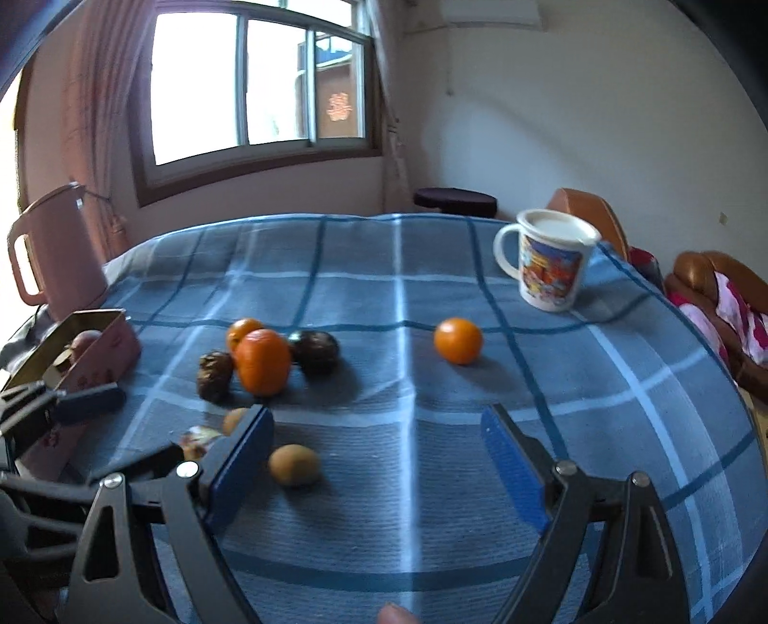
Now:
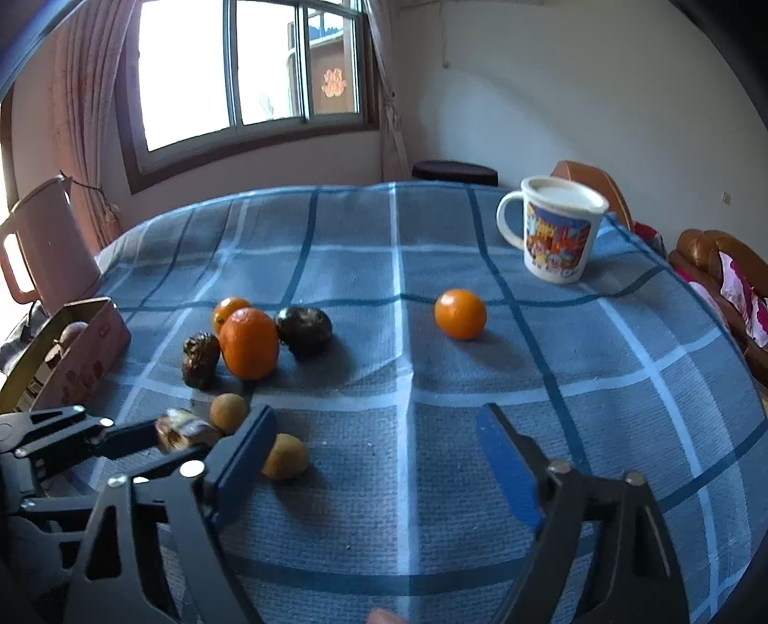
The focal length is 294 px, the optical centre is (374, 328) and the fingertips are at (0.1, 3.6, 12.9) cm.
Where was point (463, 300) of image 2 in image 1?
[461, 328]
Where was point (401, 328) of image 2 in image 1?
[404, 352]
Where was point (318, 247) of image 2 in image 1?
[326, 274]
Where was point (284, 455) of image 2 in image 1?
[296, 464]
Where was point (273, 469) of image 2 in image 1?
[286, 476]
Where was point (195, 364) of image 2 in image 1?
[211, 378]
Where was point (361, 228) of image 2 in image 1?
[366, 257]
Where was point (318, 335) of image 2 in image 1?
[328, 357]
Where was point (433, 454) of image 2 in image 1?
[433, 465]
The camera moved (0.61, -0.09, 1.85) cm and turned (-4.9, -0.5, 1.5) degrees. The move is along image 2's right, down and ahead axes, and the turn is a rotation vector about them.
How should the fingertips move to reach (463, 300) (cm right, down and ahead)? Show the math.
Match in image 1: (461, 328)
Lens distortion: small
Corrected for the turn = (461, 328) rotated by (4.9, 0.5, -1.5) degrees = (464, 300)
Disparity in x = 464 − 463 = 1 px, too small to triangulate
Estimated depth ≈ 20.2 cm
Right of the camera ≈ 6.3 cm
Down from the camera ≈ -2.0 cm
From the fingertips = (right, down, depth) − fingertips = (6.3, -2.0, 20.2) − (0.1, 3.6, 12.9) = (6.2, -5.6, 7.3) cm
Is that point where the fingertips would close? no
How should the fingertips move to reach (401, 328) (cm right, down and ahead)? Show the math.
Match in image 1: (404, 352)
Lens distortion: small
Corrected for the turn = (404, 352) rotated by (4.9, 0.5, -1.5) degrees = (407, 326)
Disparity in x = 407 − 401 = 6 px, too small to triangulate
Estimated depth ≈ 21.4 cm
Right of the camera = (x − centre x) × depth / focal length = (401 − 374) × 21.4 / 294 = 2.0 cm
Down from the camera = (y − centre y) × depth / focal length = (328 − 328) × 21.4 / 294 = 0.0 cm
From the fingertips = (right, down, depth) − fingertips = (2.0, 0.0, 21.4) − (0.1, 3.6, 12.9) = (1.9, -3.6, 8.5) cm
Is that point where the fingertips would close? no
